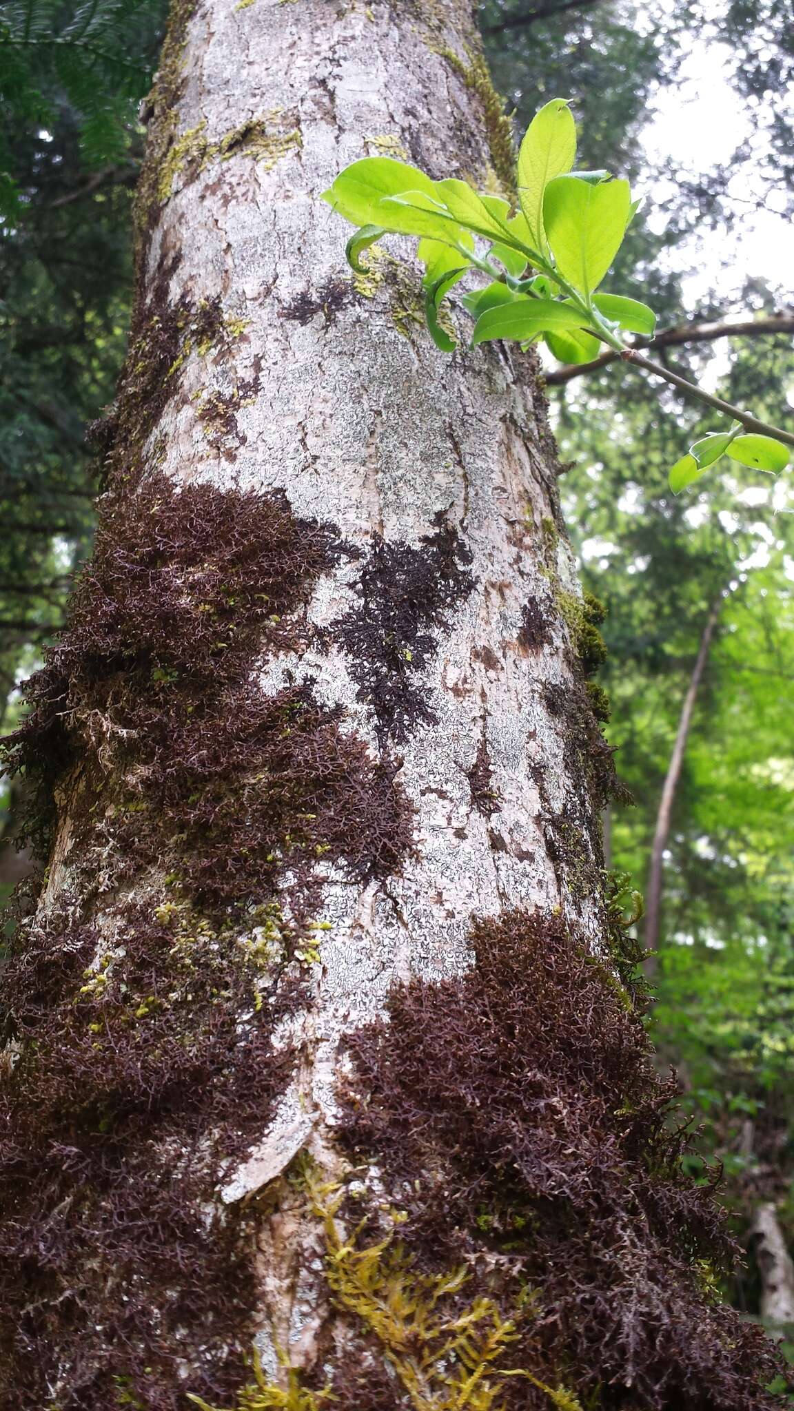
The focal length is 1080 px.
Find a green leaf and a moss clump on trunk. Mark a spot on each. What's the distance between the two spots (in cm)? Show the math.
Green leaf: at (544, 161), depth ≈ 58.4 cm
Moss clump on trunk: at (403, 625), depth ≈ 61.2 cm
Difference across the image ≈ 26.1 cm
Depth difference = 61.2 − 58.4 = 2.8 cm
Distance = √(difference across the image² + depth difference²) = √(26.1² + 2.8²) = 26.2 cm
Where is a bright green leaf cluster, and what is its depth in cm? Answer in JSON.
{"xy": [526, 260], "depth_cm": 60.8}
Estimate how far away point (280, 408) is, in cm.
67.3
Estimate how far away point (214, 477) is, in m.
0.66
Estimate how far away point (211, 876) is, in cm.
54.8
